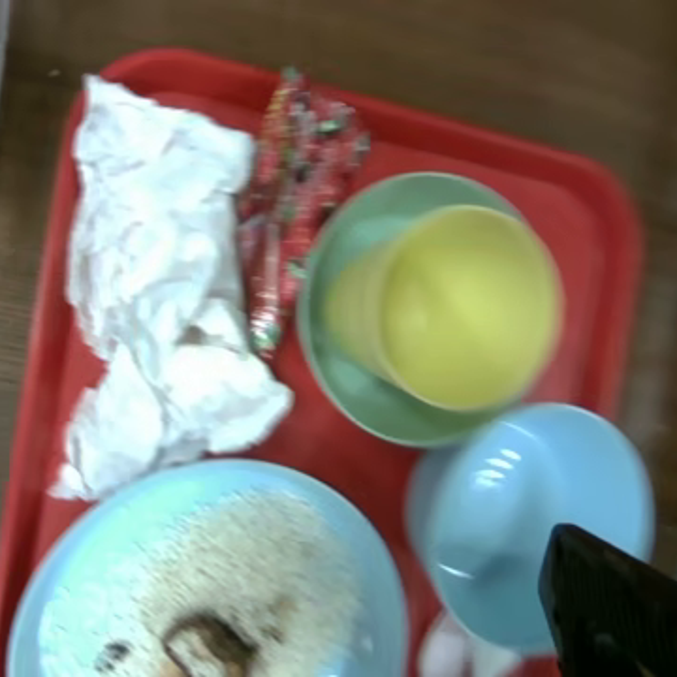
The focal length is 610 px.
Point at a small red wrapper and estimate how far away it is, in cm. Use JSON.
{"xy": [314, 143], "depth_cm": 28.8}
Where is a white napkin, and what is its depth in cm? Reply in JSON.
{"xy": [188, 397], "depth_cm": 26.8}
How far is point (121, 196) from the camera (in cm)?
26.2
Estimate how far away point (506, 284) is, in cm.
23.8
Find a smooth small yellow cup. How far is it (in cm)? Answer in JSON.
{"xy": [444, 303], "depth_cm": 24.2}
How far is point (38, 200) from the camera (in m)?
0.278
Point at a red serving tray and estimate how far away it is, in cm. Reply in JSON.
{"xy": [570, 198], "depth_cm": 33.3}
